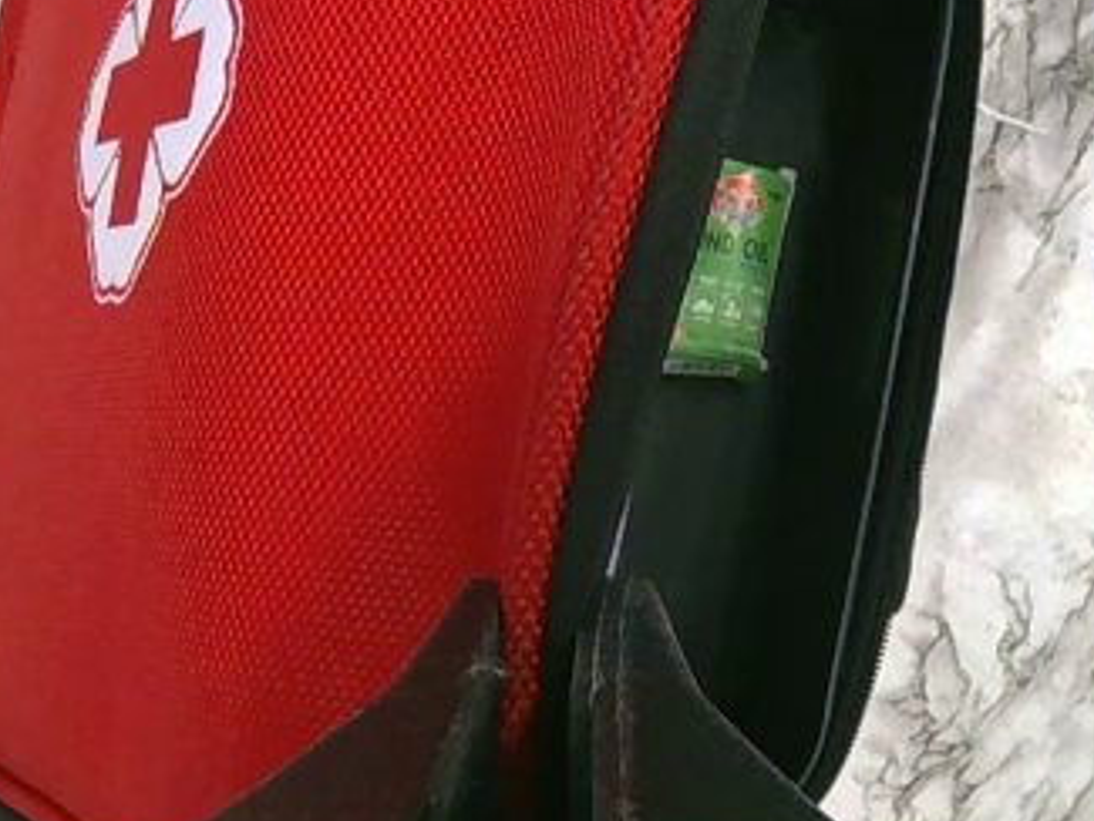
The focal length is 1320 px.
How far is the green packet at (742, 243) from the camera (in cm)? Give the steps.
Actual size ~ 5.9 cm
Edge pixels: (714, 373), (760, 166)
Size in the image = sqrt((760 - 714)**2 + (373 - 166)**2) = 212 px
Distance = focal length * actual size / size in the image = 1320 * 5.9 / 212 = 36.7 cm
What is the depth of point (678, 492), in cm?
38.0
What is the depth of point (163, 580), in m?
0.182
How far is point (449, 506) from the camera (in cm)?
14.8
